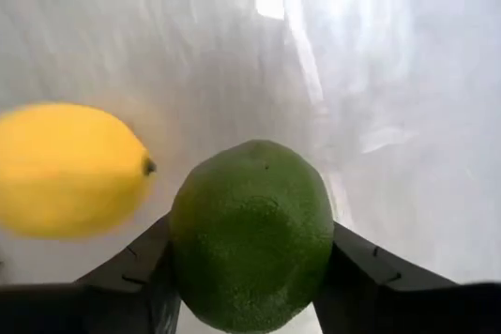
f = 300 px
How far apart are the jaw tips and the yellow lemon? Measure in mm. No need to be exact. Use a full sentence. The Euclidean distance from the gripper fingertips to the yellow lemon is 64 mm.
